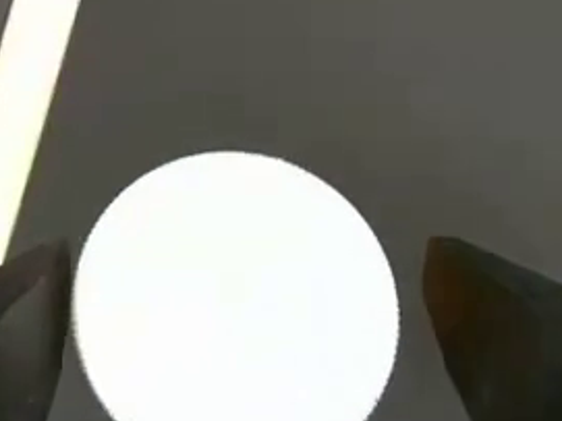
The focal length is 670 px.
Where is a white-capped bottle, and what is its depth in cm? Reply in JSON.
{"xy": [237, 305], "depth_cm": 9.4}
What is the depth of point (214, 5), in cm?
16.6
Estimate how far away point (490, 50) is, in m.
0.153
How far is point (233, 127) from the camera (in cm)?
16.4
